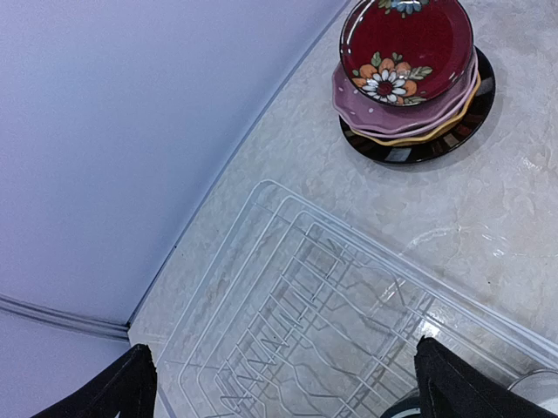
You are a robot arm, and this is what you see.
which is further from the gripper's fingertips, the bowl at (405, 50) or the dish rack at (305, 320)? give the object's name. The bowl.
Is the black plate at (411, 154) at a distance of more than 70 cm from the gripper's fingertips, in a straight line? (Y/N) N.
